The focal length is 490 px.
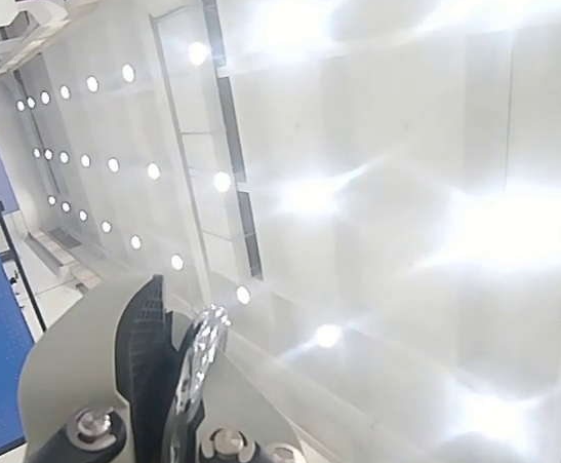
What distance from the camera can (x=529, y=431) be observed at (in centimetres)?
522.5

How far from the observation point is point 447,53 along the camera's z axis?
4.904 metres

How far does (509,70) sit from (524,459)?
3836 millimetres

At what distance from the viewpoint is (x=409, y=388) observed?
244.49 inches

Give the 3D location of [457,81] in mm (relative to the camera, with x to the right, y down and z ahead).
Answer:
(1523, -1282, 4902)

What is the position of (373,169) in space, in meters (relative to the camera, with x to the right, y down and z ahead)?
(0.984, -0.641, 5.779)

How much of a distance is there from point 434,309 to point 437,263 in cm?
54.2

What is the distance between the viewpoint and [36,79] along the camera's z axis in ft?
30.302

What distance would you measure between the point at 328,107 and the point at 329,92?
152mm

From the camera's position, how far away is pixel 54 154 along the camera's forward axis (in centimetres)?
961.1

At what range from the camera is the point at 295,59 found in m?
6.103

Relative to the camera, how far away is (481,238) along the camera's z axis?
513.1 cm

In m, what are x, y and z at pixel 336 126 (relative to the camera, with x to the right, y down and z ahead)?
(0.602, -1.142, 5.970)

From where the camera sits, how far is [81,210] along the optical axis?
9902 millimetres

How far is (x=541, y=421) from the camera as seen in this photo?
5.103 meters
